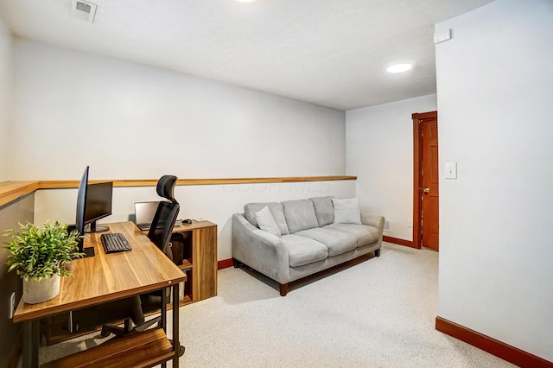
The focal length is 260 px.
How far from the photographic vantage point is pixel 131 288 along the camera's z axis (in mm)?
1134

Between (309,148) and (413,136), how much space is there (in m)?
1.63

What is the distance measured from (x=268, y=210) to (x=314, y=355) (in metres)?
1.76

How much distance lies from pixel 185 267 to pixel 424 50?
10.1ft

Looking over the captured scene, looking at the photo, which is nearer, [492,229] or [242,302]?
[492,229]

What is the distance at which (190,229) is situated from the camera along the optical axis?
2.53 meters

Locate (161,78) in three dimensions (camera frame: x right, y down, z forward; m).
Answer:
(-1.29, -1.18, 2.94)

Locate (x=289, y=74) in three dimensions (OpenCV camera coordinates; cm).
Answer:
(16, -130, 313)

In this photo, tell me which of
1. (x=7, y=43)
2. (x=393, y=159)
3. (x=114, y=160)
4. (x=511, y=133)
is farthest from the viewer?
(x=393, y=159)

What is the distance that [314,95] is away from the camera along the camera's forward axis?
4008mm

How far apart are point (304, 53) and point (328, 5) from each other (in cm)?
75

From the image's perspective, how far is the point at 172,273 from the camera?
1304mm

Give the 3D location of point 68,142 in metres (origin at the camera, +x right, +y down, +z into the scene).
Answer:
(-1.94, -0.39, 2.46)

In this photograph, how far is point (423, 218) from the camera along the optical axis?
13.7 feet

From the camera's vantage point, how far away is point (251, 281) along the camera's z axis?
2.98 m

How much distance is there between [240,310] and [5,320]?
154 centimetres

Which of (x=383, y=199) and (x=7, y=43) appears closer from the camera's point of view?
(x=7, y=43)

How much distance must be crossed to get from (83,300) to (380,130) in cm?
458

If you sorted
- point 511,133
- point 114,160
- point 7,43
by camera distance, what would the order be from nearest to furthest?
1. point 511,133
2. point 7,43
3. point 114,160

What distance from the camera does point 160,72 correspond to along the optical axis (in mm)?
2932

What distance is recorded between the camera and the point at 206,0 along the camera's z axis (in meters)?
1.74

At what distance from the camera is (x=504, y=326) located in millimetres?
1733
